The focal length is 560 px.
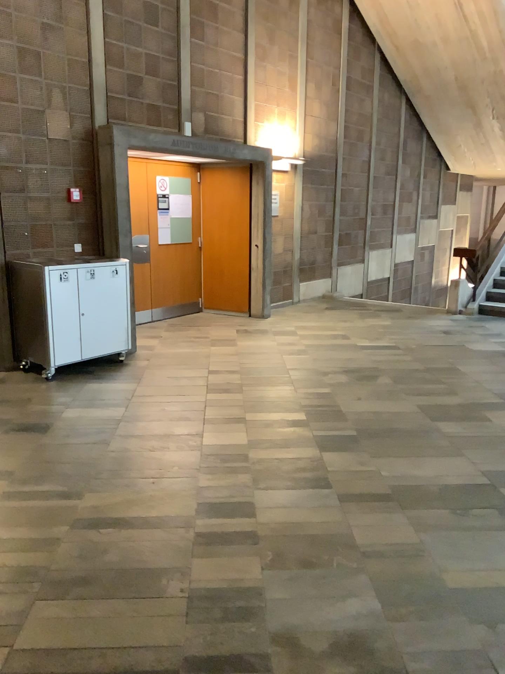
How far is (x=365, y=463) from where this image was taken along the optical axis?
339 centimetres

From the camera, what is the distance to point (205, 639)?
2014mm

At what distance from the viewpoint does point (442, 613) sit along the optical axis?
214 cm

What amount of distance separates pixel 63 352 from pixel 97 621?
3.15 m

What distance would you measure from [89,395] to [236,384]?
4.00 ft

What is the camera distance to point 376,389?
4.72 meters

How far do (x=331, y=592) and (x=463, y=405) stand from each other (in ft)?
8.38

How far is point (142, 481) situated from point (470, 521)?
1744mm

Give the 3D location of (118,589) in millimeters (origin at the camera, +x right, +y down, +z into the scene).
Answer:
(-548, 1032, 2268)

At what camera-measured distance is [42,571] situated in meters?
2.37

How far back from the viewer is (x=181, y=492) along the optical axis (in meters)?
3.03

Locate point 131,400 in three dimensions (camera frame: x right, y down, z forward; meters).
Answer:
(-0.96, 0.51, 4.42)

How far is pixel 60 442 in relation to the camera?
365 centimetres

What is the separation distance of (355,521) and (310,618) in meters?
0.73

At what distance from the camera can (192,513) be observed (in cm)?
282

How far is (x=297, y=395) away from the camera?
15.0 ft

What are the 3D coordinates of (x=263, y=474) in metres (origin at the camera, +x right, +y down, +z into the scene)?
(0.05, 0.81, 3.25)

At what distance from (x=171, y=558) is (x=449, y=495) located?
5.03ft
